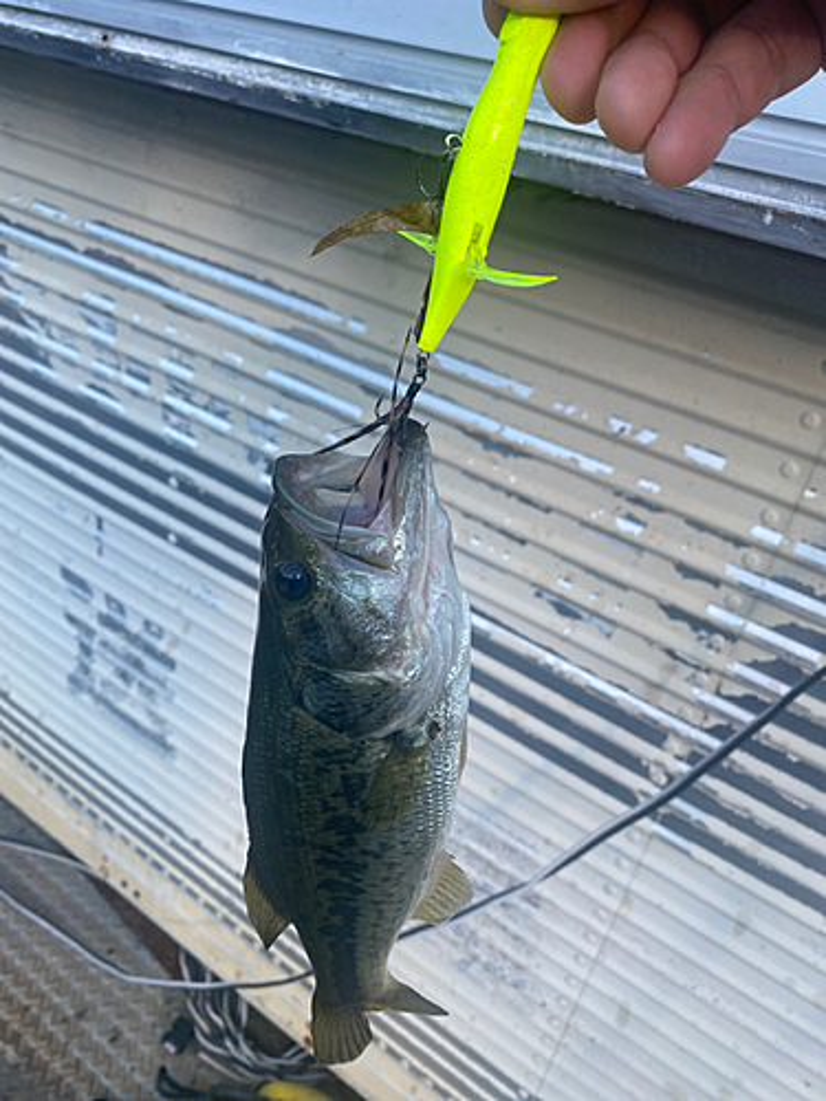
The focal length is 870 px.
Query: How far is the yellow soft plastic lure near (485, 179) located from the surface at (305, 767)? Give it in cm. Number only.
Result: 31.2
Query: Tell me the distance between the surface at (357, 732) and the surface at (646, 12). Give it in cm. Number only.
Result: 38.4
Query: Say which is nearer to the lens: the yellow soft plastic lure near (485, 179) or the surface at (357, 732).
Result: yellow soft plastic lure near (485, 179)
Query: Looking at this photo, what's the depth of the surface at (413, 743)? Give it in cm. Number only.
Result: 46.6
